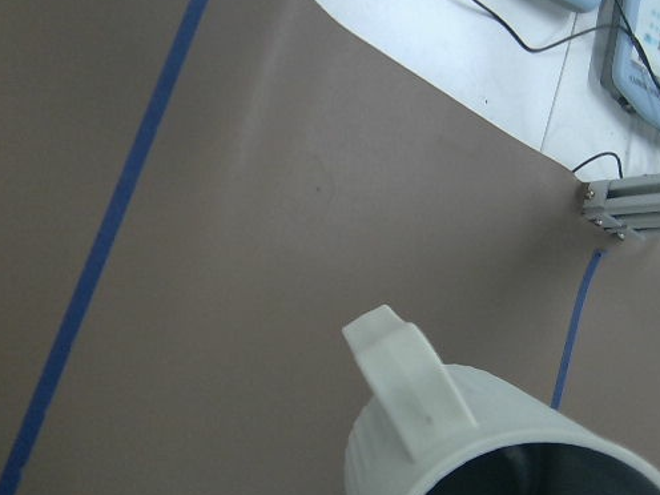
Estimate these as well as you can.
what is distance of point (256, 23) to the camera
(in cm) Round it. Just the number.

43

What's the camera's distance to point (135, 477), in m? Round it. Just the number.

0.37

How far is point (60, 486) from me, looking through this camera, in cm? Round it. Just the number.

35

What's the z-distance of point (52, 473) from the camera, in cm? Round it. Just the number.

35

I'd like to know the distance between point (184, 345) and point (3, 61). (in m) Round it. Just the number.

0.20

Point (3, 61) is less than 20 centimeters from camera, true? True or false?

false

